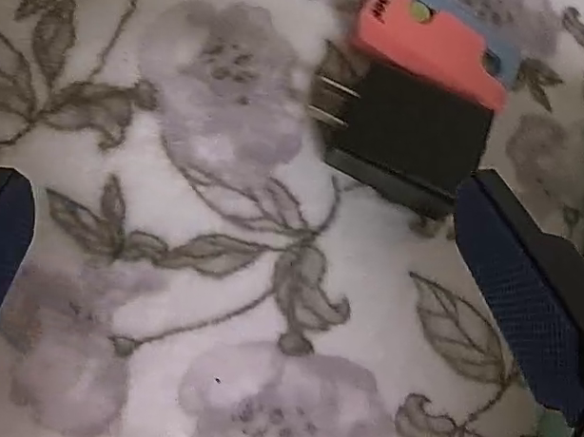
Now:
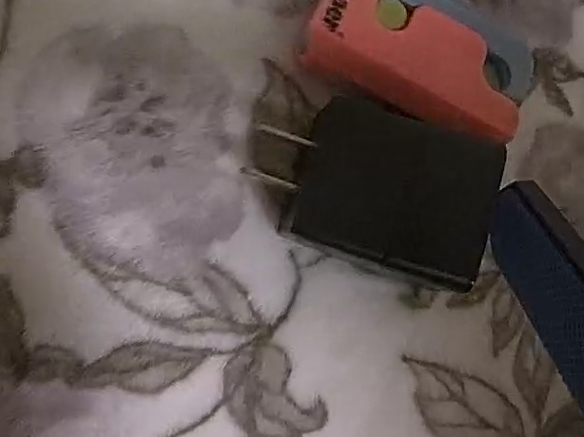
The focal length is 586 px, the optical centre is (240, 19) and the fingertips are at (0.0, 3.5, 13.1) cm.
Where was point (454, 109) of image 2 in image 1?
[459, 84]
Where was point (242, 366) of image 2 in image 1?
[289, 262]
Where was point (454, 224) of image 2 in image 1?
[456, 160]
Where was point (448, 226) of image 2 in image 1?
[453, 162]
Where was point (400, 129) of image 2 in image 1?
[422, 88]
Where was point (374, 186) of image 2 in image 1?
[401, 125]
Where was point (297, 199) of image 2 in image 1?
[343, 132]
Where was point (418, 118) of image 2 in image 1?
[434, 84]
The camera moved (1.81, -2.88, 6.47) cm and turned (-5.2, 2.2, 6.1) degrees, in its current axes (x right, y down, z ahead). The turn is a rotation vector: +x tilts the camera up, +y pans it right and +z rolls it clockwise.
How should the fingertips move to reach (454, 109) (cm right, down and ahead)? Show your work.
Match in image 1: (459, 84)
Lens distortion: significant, but it mostly cancels in the depth
With the camera's turn undone = (459, 84) rotated by (5.2, -2.2, -6.1) degrees = (436, 8)
Shift in y = 8 - 109 = -101 px
Pixels from centre = 8 - 19 = -11 px
Depth = (focal length * move down - pixels from centre * move ahead) / shift = (586 * (-2.88) - (-11) * 6.47) / (-101) = (-1687.68 - (-71.17)) / (-101) = -1616.51 / (-101) = 16.0 cm
Right of the camera ~ 6.2 cm
Down from the camera ~ 2.6 cm
Offset = (right, down, depth) - fingertips = (6.2, 2.6, 16.0) - (0.0, 3.5, 13.1) = (6.2, -0.9, 2.9) cm
Is that point where the fingertips would close? no
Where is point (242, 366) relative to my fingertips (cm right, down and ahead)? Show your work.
Match in image 1: (289, 262)
Lens distortion: too large to triangulate
Depth ~ 14.3 cm
Right of the camera ~ 0.0 cm
Down from the camera ~ 9.7 cm
Offset = (right, down, depth) - fingertips = (0.0, 9.7, 14.3) - (0.0, 3.5, 13.1) = (0.0, 6.2, 1.2) cm
Is that point where the fingertips would close? no
